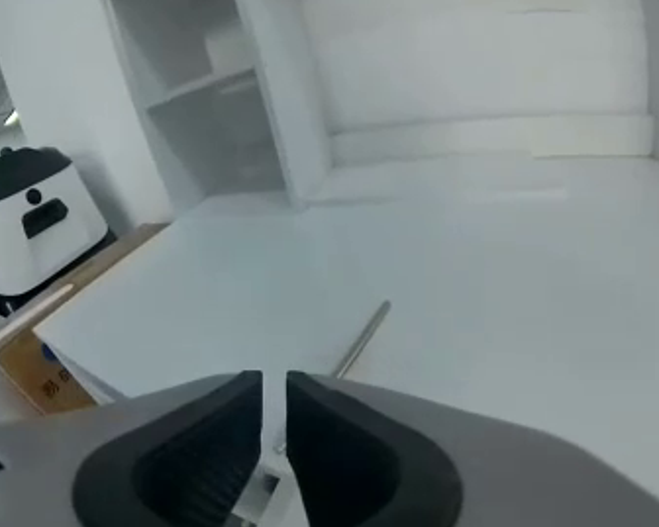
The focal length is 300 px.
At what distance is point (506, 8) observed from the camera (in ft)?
1.29

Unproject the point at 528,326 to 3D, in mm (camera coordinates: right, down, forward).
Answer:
(163, 53, 230)

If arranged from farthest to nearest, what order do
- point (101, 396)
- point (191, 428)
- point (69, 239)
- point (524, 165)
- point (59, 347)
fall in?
1. point (69, 239)
2. point (524, 165)
3. point (101, 396)
4. point (59, 347)
5. point (191, 428)

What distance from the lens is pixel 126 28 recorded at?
0.36 metres

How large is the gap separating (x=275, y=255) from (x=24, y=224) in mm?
859

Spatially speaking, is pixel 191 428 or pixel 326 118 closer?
pixel 191 428

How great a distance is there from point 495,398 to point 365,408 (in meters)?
0.15

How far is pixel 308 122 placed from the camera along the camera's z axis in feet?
1.68

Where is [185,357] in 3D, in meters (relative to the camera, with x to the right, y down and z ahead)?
(-0.132, 0.092, 0.255)

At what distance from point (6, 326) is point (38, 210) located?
40.4 cm

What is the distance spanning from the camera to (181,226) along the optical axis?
1.748 feet

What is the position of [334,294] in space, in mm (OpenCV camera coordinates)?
(5, 32, 303)

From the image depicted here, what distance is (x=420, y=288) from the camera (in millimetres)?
291

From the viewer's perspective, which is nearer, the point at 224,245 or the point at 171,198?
the point at 224,245

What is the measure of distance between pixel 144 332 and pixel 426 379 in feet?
0.93

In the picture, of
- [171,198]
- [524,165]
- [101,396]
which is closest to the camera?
[101,396]

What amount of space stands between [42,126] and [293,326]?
5.237 ft

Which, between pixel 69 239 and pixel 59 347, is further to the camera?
pixel 69 239

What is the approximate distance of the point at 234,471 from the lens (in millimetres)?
81

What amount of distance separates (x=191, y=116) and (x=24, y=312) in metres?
0.64

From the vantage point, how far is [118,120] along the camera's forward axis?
0.76 metres

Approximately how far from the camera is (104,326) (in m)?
0.30

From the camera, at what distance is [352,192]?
0.50 meters
